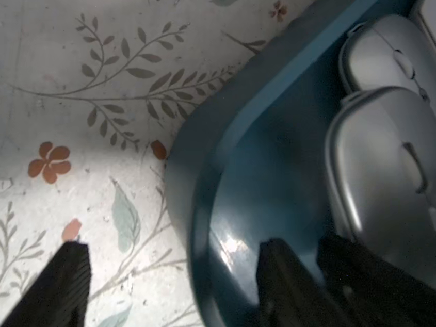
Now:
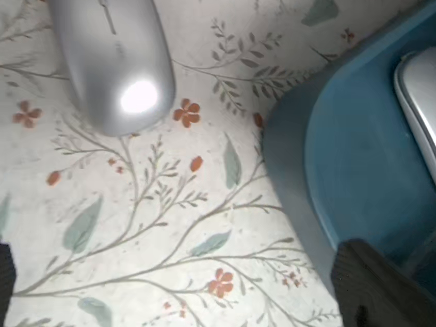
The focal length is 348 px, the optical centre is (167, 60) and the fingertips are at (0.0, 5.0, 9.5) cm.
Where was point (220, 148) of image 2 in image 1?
[106, 201]
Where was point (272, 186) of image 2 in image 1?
[179, 239]
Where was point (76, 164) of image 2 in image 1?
out of view
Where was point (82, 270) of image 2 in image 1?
out of view
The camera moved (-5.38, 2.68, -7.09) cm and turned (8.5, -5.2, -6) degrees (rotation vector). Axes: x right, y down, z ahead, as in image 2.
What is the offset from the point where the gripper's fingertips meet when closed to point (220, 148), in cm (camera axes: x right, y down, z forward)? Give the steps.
Match in image 1: (106, 201)
Lens distortion: small
With the camera's turn undone = (106, 201) rotated by (-8.5, 5.2, 6) degrees = (117, 257)
Parallax in y = 257 - 148 = 109 px
Pixels from centre = 257 - 60 = 197 px
Depth = (focal length * move down - pixels from centre * move ahead) / parallax = (348 * 2.68 - 197 * (-7.09)) / 109 = (932.64 - (-1396.73)) / 109 = 2329.37 / 109 = 21.4 cm
Right of the camera: about 3.2 cm
Down from the camera: about 5.1 cm
Offset = (right, down, depth) - fingertips = (3.2, 5.1, 21.4) - (0.0, 5.0, 9.5) = (3.2, 0.1, 11.9) cm
If I closed now, would that point be between the fingertips? no
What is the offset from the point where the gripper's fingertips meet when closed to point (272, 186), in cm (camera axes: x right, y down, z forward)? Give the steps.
Match in image 1: (179, 239)
Lens distortion: small
With the camera's turn undone = (179, 239) rotated by (-8.5, 5.2, 6) degrees = (190, 313)
Parallax in y = 313 - 186 = 127 px
Pixels from centre = 313 - 60 = 253 px
Depth = (focal length * move down - pixels from centre * move ahead) / parallax = (348 * 2.68 - 253 * (-7.09)) / 127 = (932.64 - (-1793.77)) / 127 = 2726.41 / 127 = 21.5 cm
Right of the camera: about 6.4 cm
Down from the camera: about 7.3 cm
Offset = (right, down, depth) - fingertips = (6.4, 7.3, 21.5) - (0.0, 5.0, 9.5) = (6.4, 2.3, 12.0) cm
If I closed now, would that point be between the fingertips? no
